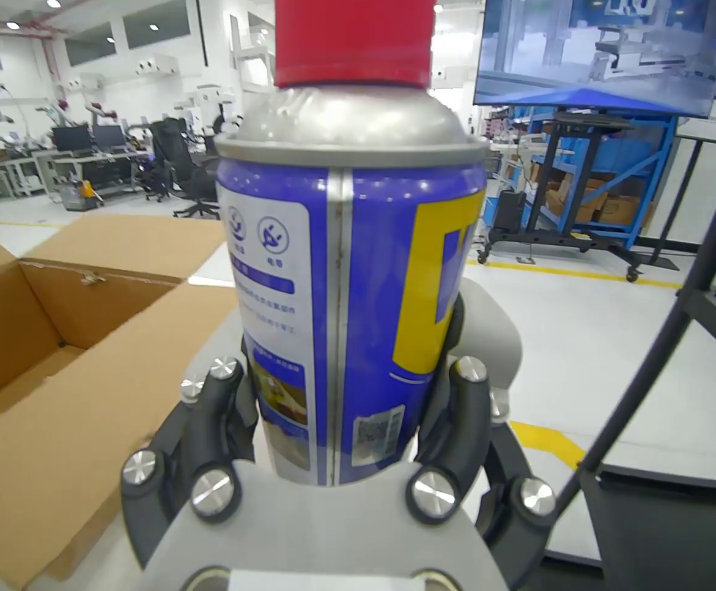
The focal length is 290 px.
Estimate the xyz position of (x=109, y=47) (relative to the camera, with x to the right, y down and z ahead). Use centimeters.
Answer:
(-476.4, -479.7, 478.1)

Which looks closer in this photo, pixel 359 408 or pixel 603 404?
pixel 359 408

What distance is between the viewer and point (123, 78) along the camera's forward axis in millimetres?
4996

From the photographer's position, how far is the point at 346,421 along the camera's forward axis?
0.274ft

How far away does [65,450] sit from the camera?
0.132m

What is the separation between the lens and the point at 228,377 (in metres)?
0.083

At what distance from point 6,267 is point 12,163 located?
6.817 metres

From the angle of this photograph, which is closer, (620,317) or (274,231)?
(274,231)

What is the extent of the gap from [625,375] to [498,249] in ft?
4.553

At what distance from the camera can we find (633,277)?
202.4 centimetres

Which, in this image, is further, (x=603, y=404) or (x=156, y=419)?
(x=603, y=404)

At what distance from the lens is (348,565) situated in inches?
1.88

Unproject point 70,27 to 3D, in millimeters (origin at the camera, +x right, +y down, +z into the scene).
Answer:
(-5550, -5255, 4568)

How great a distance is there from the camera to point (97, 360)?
192mm

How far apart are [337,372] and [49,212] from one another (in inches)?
225.83

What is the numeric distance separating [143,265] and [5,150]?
23.333 ft

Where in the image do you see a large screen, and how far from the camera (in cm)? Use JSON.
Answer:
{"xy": [602, 43], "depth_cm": 168.8}

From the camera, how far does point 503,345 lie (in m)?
0.089
